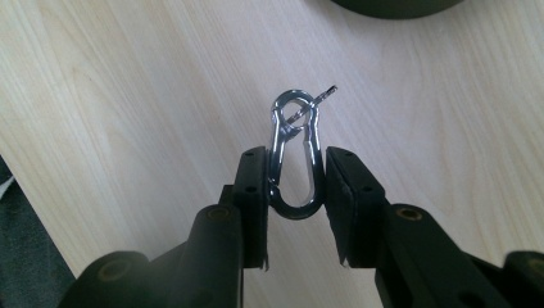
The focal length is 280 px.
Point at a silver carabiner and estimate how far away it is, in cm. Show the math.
Location: (293, 212)
Opposite edges: (291, 218), (304, 91)
Apparent size = sqrt((304 - 291)^2 + (218 - 91)^2) = 128 px
Actual size ≈ 4.7 cm
Distance from the camera = focal length * actual size / apparent size = 280 * 4.7 / 128 = 10.3 cm
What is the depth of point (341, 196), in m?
0.08
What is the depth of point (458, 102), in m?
0.17
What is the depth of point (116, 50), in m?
0.17
